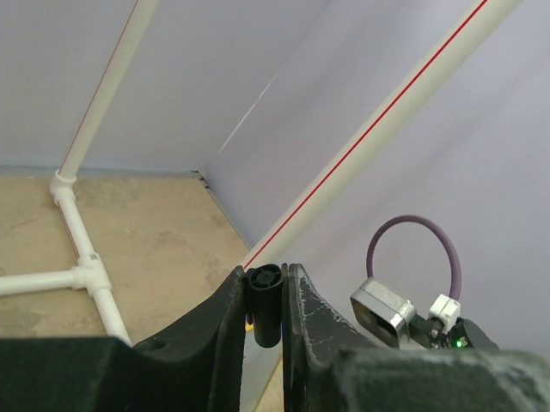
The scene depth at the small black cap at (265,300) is 13 centimeters.
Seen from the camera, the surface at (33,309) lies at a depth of 51 centimeters.
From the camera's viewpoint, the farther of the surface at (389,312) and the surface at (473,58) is the surface at (473,58).
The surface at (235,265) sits 84 centimeters from the camera.
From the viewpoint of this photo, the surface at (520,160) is 63 centimeters away.
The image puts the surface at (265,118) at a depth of 95 centimeters.
